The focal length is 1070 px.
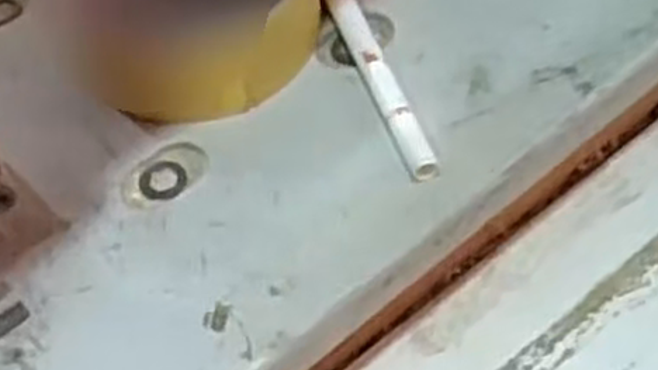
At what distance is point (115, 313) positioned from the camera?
0.294 m

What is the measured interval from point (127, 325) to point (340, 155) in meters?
0.079

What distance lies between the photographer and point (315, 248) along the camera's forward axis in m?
0.300

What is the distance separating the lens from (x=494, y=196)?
0.309 metres

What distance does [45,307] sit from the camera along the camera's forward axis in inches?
11.69

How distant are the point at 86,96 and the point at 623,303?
0.186 m

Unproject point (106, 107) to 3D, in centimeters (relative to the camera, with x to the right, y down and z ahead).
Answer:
(-7.3, -2.5, 35.1)

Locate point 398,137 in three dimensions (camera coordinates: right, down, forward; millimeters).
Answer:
(20, -14, 313)

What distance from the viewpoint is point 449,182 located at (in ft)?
1.006

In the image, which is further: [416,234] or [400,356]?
[400,356]

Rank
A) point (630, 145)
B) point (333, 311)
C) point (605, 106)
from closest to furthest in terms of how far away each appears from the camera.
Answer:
point (333, 311) → point (605, 106) → point (630, 145)

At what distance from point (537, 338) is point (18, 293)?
158 mm

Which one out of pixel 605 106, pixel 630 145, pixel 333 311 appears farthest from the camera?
pixel 630 145

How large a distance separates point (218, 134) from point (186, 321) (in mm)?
63

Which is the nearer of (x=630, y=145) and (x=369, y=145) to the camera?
(x=369, y=145)

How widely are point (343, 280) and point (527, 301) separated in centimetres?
7.9

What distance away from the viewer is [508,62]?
0.331m

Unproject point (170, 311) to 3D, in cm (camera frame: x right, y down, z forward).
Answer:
(-4.3, 3.5, 29.2)

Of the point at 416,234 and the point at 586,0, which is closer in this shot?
the point at 416,234

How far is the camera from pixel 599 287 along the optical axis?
34.6cm

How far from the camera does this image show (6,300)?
299 mm

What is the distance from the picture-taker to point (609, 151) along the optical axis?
0.377m
